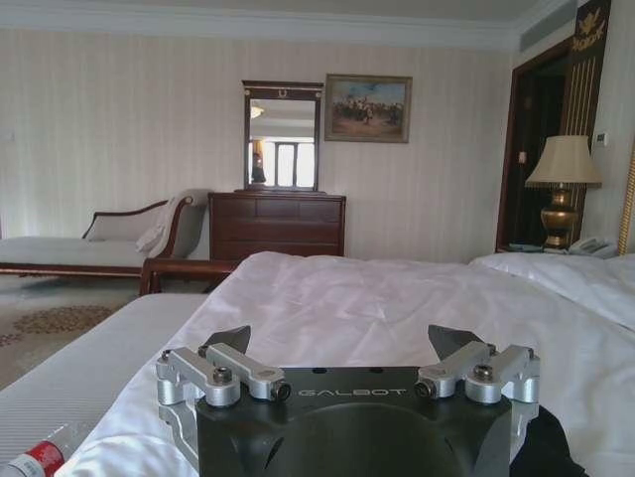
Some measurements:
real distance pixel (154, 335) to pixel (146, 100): 10 ft
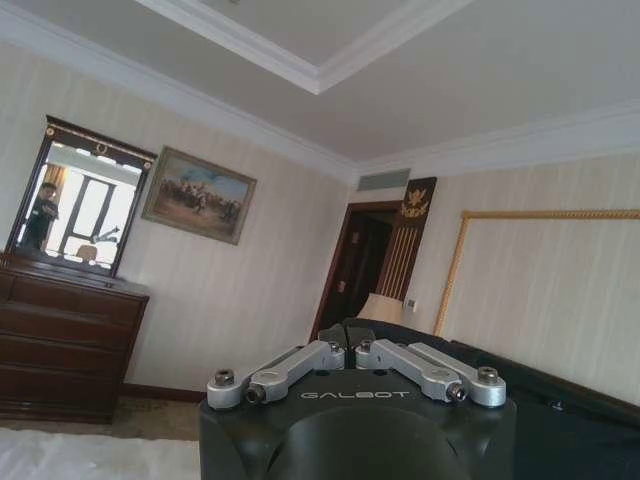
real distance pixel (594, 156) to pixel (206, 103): 9 ft
